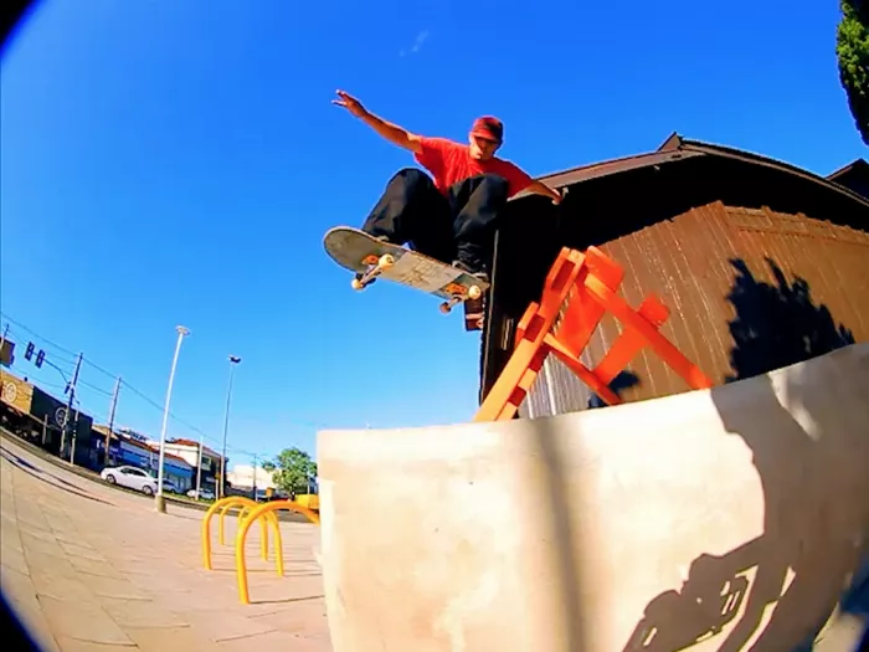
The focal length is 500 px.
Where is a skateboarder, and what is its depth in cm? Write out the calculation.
Pixel: (447, 193)
Edges: (333, 101), (556, 203)
Size in pixels = √((556 - 333)² + (203 - 101)²) = 245 px
True size ≈ 119.8 cm
Depth = focal length × true size / size in pixels = 500 × 119.8 / 245 = 244.5 cm
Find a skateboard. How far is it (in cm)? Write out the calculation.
Pixel: (402, 268)
Edges: (323, 237), (478, 298)
Size in pixels = √((478 - 323)² + (298 - 237)²) = 167 px
True size ≈ 73.5 cm
Depth = focal length × true size / size in pixels = 500 × 73.5 / 167 = 220.1 cm
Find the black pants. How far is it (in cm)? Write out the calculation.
Pixel: (441, 216)
Edges: (371, 211), (494, 220)
Size in pixels = √((494 - 371)² + (220 - 211)²) = 123 px
True size ≈ 59.8 cm
Depth = focal length × true size / size in pixels = 500 × 59.8 / 123 = 243.1 cm
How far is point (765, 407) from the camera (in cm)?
167.2
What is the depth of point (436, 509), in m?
1.417
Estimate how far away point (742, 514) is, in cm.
156.6
